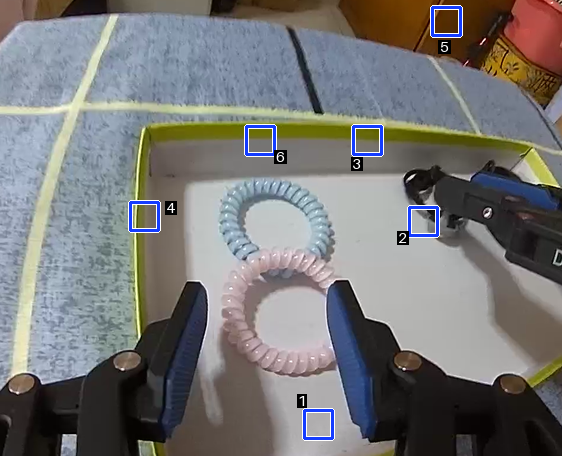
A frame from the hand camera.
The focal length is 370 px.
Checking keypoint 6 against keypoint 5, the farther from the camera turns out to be keypoint 5.
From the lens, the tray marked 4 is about 13.4 centimeters away.
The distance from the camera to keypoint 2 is 20.1 centimeters.
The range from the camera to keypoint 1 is 13.0 centimeters.
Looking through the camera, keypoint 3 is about 19.4 centimeters away.
